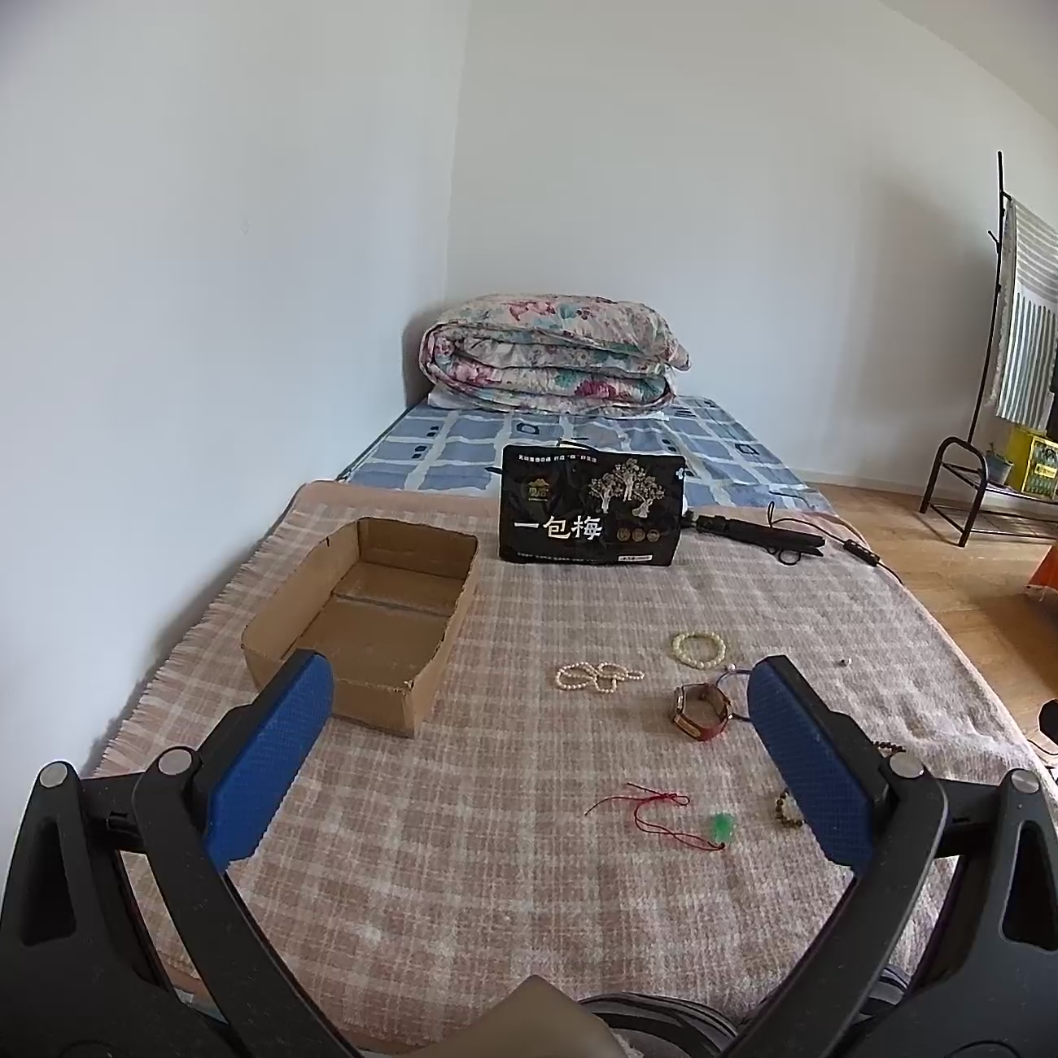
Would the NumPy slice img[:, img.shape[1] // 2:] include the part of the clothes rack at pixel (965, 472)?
yes
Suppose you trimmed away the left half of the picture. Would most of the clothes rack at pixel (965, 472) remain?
yes
